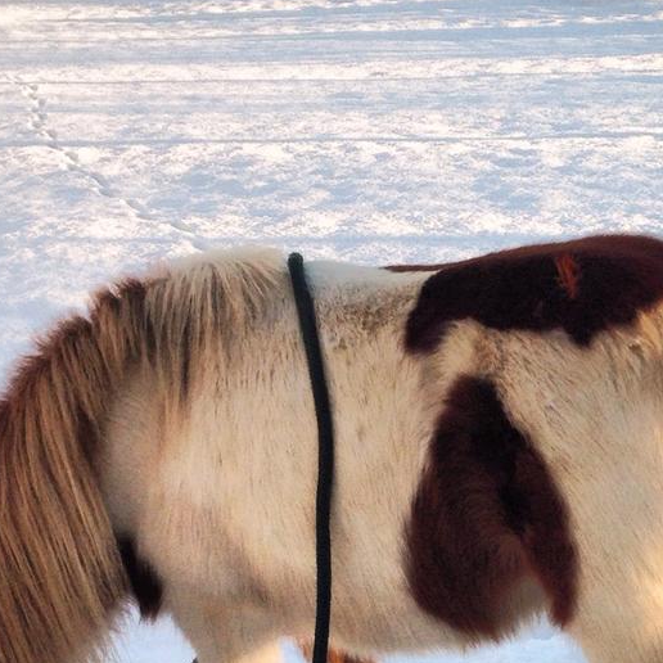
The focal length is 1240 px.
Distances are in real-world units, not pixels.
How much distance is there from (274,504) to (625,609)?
0.62 m

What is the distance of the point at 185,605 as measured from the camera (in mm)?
2353

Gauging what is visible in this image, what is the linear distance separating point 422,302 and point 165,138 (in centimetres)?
658

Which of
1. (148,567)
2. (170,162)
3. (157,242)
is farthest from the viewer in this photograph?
(170,162)

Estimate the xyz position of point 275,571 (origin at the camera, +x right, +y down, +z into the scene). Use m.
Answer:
(-0.10, 0.43, 2.21)

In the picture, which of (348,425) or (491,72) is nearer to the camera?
(348,425)

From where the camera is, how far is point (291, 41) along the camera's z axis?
452 inches

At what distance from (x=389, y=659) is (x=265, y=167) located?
4.85 meters

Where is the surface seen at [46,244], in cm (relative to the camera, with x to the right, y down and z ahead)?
(-144, -44, 637)

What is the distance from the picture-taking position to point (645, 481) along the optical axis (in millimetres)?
1848

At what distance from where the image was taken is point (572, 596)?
1901mm

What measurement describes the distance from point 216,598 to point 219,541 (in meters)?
0.15

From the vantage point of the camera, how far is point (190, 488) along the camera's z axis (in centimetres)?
223

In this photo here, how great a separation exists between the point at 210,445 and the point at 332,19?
1077 cm

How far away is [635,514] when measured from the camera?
1.85m

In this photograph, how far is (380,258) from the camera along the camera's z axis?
5912mm

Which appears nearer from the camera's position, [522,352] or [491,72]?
[522,352]

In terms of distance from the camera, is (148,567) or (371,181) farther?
(371,181)

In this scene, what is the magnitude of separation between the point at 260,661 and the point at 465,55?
8877mm

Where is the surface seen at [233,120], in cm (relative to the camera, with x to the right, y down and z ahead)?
(-68, -147, 874)

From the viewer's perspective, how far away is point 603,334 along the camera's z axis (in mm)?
1896

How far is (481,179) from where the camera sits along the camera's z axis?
23.5 ft

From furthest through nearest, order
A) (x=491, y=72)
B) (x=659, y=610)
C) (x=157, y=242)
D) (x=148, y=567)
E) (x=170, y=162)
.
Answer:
1. (x=491, y=72)
2. (x=170, y=162)
3. (x=157, y=242)
4. (x=148, y=567)
5. (x=659, y=610)
